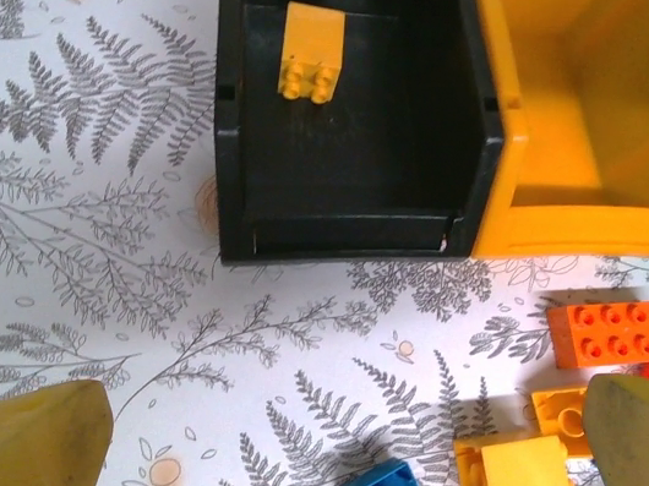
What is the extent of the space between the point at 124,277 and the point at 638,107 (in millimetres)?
293

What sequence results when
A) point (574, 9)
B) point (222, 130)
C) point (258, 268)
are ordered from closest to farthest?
point (222, 130) < point (258, 268) < point (574, 9)

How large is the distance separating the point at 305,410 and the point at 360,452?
0.033 meters

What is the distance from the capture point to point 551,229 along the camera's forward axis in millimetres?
233

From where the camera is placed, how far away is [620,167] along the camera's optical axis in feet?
0.909

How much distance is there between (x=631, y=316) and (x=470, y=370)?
0.297 feet

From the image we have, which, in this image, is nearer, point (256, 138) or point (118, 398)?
point (118, 398)

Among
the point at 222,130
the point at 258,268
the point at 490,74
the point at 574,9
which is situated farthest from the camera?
the point at 574,9

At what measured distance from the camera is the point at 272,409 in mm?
229

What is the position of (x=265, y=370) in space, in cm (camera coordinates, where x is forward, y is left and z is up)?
(23.3, 2.9, -6.1)

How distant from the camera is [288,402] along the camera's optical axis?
231 millimetres

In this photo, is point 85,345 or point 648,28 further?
point 648,28

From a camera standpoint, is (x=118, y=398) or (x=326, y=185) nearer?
(x=118, y=398)

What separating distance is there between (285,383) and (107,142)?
15.6 cm

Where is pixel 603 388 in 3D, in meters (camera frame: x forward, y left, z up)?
(0.087, -0.052, -0.027)

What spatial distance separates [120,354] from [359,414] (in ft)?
0.382

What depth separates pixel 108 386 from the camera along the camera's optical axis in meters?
0.221

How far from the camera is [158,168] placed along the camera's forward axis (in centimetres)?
25.3

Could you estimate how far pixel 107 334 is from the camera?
0.743ft

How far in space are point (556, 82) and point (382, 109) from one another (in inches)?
4.97

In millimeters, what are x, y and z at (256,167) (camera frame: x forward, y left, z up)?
(258, 37, 41)

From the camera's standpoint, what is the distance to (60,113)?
25.3 cm

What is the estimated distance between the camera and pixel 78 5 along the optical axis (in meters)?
0.273
